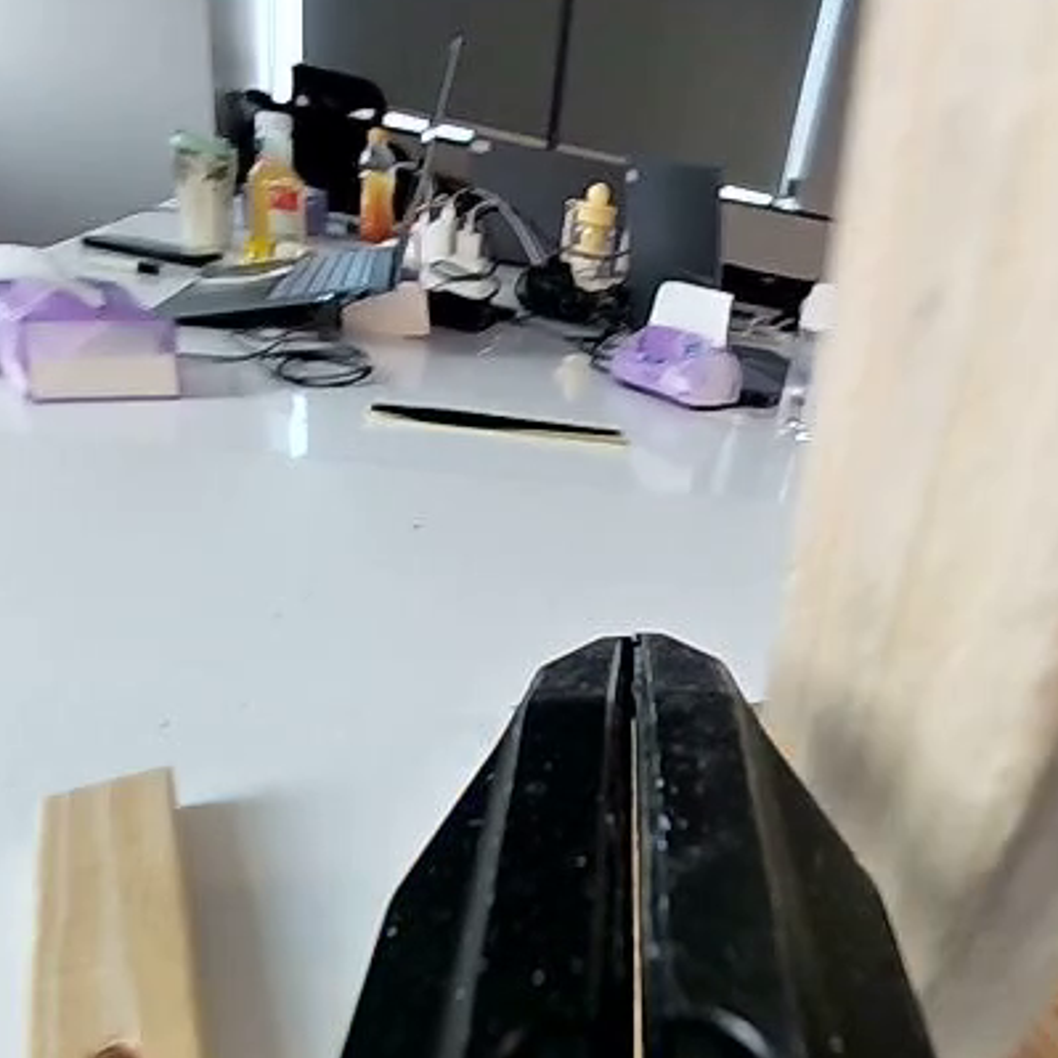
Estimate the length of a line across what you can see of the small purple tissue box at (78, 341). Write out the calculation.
Physical size ≈ 6.6 cm
Endpoints: (78, 298), (78, 399)
Size in the image = 399 - 298 = 101 px
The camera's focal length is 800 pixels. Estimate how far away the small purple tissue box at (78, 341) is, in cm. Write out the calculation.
Depth = focal length · physical size / size in the image = 800 · 6.6 / 101 = 52.3 cm
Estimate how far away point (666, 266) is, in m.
0.99
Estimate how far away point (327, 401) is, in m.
0.67
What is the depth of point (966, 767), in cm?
8.2
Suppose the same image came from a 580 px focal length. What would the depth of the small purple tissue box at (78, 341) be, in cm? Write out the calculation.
Depth = focal length · physical size / size in the image = 580 · 6.6 / 101 = 37.9 cm
